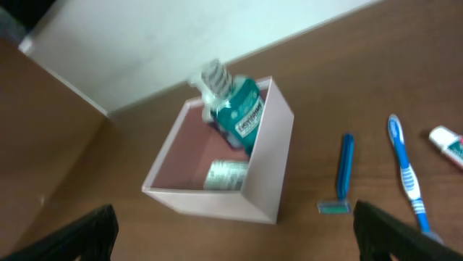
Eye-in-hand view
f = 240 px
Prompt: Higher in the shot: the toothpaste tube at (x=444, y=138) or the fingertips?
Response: The toothpaste tube at (x=444, y=138)

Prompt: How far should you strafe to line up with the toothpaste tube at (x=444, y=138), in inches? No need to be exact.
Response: right: 9

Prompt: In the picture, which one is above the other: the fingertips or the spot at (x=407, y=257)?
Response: The fingertips

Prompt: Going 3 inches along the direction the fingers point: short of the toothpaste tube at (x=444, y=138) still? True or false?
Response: True

